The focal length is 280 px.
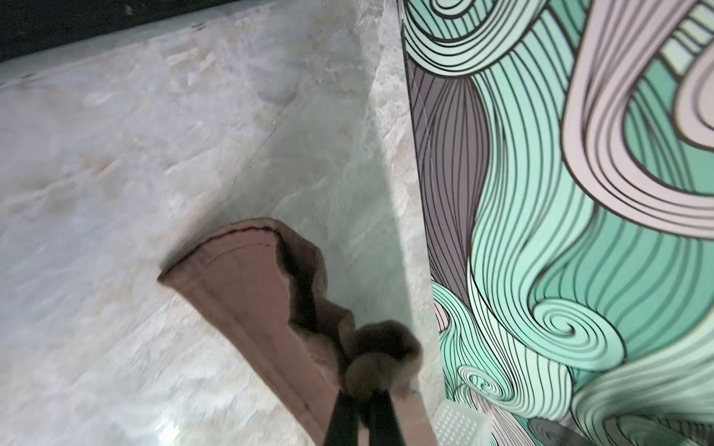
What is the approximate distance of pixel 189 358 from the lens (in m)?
0.202

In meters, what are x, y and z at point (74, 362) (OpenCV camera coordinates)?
(-0.160, 0.073, 0.155)

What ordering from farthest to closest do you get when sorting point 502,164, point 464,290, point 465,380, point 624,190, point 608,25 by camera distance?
point 465,380 > point 464,290 > point 502,164 > point 624,190 > point 608,25

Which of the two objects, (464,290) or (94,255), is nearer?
(94,255)

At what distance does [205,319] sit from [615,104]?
1.152ft

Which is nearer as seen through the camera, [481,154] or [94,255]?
[94,255]

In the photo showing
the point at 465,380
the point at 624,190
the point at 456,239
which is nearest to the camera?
the point at 624,190

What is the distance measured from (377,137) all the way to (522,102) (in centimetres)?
14.0

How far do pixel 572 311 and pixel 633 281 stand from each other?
8.6 cm

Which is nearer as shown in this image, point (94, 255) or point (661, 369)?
point (94, 255)

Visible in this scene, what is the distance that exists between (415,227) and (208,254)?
266mm

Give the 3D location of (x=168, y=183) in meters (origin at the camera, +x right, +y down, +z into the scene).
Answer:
(-0.112, -0.022, 0.167)

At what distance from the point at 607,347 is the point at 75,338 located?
0.521 metres

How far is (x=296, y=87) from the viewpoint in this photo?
0.209 m

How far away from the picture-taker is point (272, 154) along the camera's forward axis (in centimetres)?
20.8

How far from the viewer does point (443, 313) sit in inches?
21.44

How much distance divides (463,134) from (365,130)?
0.125 m

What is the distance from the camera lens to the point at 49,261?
0.456ft

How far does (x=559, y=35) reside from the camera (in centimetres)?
22.2

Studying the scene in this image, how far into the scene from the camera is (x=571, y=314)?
35.6cm

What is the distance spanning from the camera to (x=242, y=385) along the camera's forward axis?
0.242 meters

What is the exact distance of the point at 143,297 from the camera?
17.2 centimetres

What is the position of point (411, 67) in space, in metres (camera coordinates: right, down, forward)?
(0.061, -0.163, 0.315)
